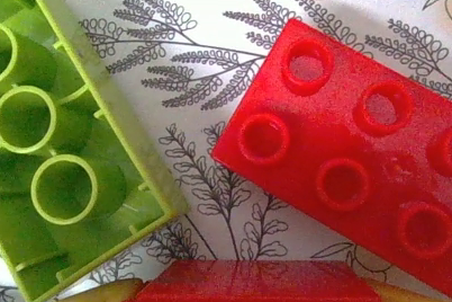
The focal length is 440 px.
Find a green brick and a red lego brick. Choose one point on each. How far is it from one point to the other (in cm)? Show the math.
Green brick: pixel (68, 180), depth ≈ 9.2 cm
Red lego brick: pixel (422, 181), depth ≈ 8.0 cm
Gap across the image ≈ 6.9 cm
Depth gap = 9.2 - 8.0 = 1.2 cm
Total distance = √(gap across the image² + depth gap²) = √(6.9² + 1.2²) = 7.0 cm
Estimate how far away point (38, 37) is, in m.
0.104
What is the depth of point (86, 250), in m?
0.097
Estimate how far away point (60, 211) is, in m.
0.086
